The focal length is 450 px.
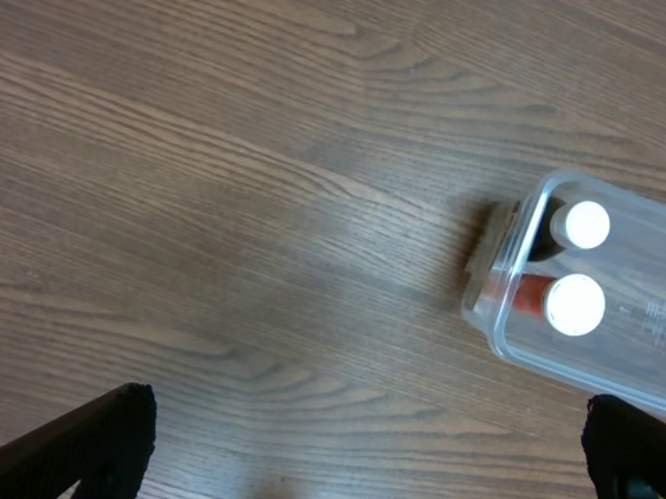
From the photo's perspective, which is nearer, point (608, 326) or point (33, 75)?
point (33, 75)

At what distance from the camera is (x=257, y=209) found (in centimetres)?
37.0

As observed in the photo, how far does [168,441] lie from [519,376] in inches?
11.74

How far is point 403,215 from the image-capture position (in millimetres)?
376

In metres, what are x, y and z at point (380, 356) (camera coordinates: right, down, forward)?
(0.041, 0.090, 0.377)

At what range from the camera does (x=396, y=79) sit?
374mm

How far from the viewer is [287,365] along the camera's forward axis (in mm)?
373

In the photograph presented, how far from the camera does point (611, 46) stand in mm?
384

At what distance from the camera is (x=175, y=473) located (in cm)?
36.9

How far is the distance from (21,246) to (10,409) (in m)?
0.126

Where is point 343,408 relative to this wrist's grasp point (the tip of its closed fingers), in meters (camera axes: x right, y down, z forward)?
(0.003, 0.098, 0.281)

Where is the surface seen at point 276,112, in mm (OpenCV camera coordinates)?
(-45, -111, 370)

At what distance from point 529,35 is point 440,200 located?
16.6cm

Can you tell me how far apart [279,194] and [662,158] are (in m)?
0.348

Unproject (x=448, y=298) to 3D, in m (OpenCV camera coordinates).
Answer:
(0.100, 0.042, 0.379)

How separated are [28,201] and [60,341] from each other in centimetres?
11.0

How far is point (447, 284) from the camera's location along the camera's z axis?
0.379 meters

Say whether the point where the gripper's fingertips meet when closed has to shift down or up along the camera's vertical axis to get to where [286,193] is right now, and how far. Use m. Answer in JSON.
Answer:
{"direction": "up", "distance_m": 0.080}

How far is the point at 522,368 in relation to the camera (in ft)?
1.260

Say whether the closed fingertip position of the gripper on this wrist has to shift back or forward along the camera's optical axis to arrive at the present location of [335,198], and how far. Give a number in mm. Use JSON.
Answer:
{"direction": "forward", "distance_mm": 278}

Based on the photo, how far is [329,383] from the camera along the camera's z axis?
37.5 cm

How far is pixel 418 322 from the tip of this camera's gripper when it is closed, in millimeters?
292

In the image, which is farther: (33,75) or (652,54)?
(652,54)

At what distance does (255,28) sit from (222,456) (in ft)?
1.140
